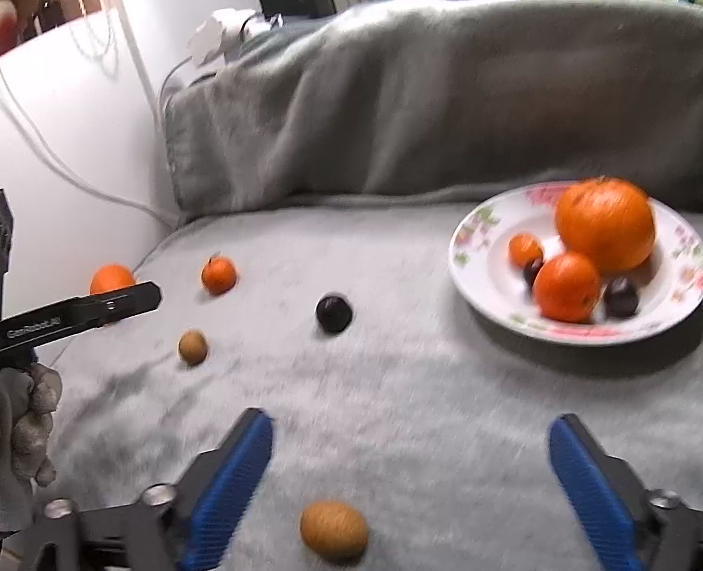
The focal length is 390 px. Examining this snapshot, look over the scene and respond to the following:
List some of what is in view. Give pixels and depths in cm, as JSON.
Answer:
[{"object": "folded grey blanket", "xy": [533, 100], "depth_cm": 27.8}, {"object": "flowered plate", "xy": [482, 272], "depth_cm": 24.5}]

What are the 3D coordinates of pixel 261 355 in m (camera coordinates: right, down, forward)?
(-0.067, 0.050, 0.280)

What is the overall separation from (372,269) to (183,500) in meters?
0.26

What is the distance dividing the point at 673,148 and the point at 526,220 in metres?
0.16

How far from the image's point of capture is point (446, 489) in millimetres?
156

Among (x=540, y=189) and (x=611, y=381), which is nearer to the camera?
(x=611, y=381)

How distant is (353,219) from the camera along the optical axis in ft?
1.33

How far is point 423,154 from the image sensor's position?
363mm

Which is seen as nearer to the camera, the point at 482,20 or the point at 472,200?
the point at 482,20

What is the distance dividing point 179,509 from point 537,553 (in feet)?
0.44

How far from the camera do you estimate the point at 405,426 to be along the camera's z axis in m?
0.19

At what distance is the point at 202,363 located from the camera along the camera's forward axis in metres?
0.29

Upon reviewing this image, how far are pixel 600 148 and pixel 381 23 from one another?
226mm

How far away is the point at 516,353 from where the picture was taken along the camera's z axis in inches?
8.10

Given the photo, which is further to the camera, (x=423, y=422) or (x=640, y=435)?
(x=423, y=422)

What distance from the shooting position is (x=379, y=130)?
0.37 meters

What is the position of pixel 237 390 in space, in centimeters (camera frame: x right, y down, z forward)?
(-8.0, 7.0, 25.6)

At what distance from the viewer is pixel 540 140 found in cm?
30.1
